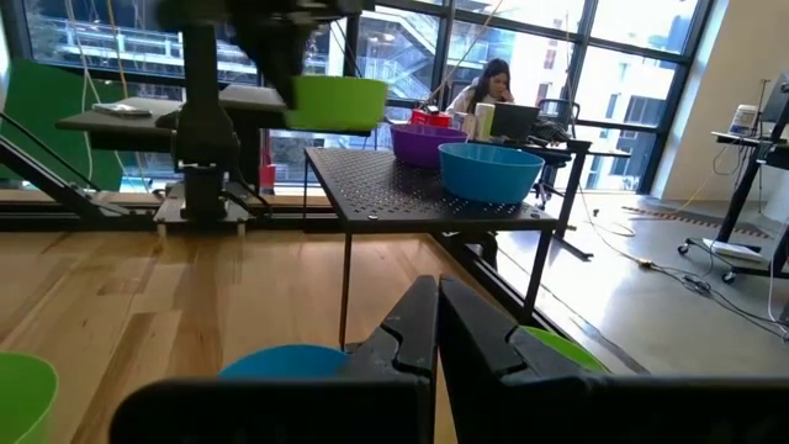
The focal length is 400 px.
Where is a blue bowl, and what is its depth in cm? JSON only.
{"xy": [488, 172], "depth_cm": 41.6}
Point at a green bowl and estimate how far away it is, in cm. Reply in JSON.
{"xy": [340, 102], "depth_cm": 38.0}
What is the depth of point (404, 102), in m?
3.544
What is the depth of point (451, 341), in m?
0.083
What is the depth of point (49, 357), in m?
0.334
